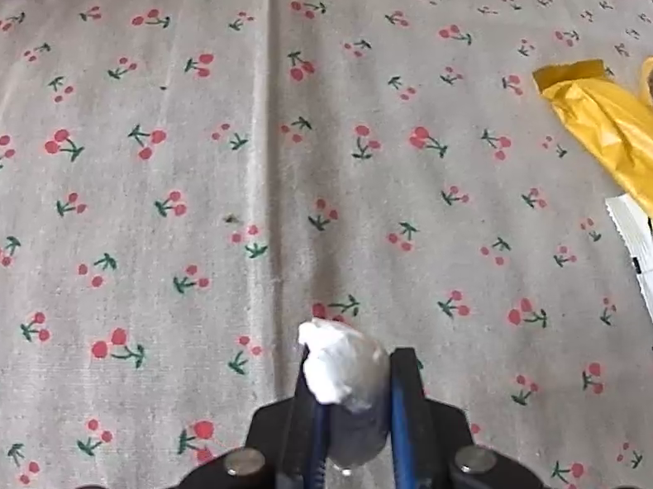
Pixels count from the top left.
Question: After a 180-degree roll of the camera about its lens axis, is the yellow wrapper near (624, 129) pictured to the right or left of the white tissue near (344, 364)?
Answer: Left.

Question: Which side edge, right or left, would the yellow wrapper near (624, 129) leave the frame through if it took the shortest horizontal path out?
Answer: Right.

